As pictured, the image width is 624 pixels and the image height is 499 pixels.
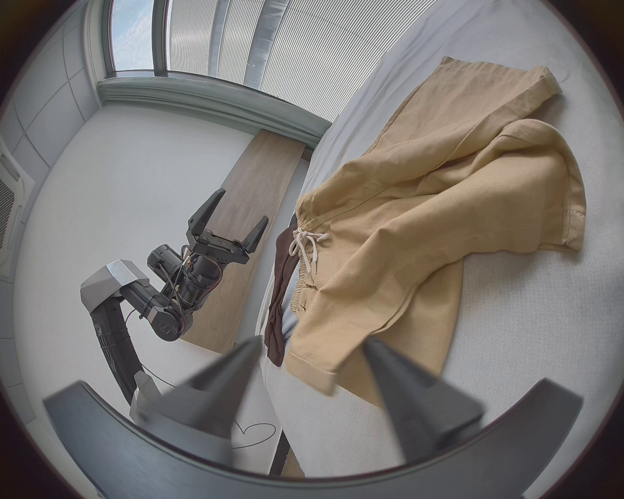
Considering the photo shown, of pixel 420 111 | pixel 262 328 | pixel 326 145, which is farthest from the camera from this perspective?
pixel 326 145

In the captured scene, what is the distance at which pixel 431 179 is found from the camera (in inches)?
5.15

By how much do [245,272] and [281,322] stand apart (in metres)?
0.549

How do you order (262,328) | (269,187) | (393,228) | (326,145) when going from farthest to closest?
(269,187) > (326,145) > (262,328) > (393,228)

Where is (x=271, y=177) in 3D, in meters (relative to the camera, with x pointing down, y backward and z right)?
(-0.492, -1.054, -0.264)

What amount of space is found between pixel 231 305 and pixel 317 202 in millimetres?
745

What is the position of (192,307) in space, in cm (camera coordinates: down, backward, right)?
(9.6, -24.3, -20.2)

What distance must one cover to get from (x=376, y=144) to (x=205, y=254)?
1.218 feet

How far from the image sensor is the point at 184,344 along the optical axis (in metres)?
0.687

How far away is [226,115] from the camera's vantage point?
3.233 ft

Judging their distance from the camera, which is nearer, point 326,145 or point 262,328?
point 262,328

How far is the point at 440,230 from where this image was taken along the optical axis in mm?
90

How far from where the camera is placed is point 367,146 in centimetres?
33.5

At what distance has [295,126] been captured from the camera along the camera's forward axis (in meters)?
1.045

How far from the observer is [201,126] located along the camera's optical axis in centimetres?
102.5

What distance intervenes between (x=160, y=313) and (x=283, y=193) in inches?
37.97

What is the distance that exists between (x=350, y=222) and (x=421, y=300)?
16.0 cm

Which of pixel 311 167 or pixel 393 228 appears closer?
pixel 393 228

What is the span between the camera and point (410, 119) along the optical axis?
0.204 meters

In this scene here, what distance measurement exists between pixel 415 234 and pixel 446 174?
7.6 cm

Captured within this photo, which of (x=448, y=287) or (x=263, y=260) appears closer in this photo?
(x=448, y=287)

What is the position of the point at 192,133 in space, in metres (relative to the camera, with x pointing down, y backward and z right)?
(-0.927, -0.988, -0.934)

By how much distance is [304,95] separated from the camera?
893 mm
